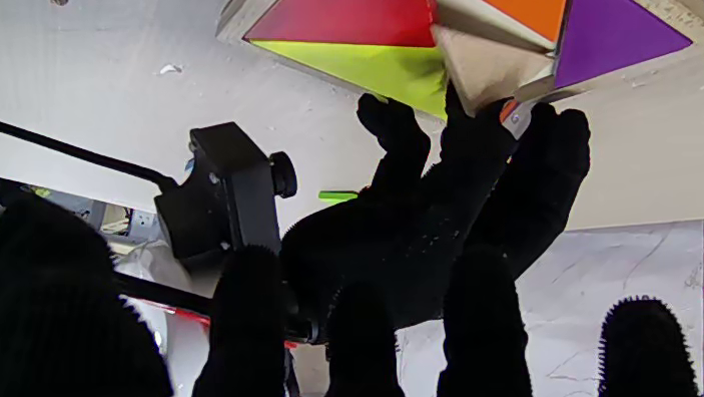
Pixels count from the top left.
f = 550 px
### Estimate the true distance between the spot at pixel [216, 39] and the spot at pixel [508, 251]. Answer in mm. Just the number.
190

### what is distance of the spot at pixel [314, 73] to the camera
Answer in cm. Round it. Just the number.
32

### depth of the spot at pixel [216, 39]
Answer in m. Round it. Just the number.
0.30

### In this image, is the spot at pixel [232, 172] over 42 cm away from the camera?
no

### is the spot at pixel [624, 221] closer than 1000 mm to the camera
yes

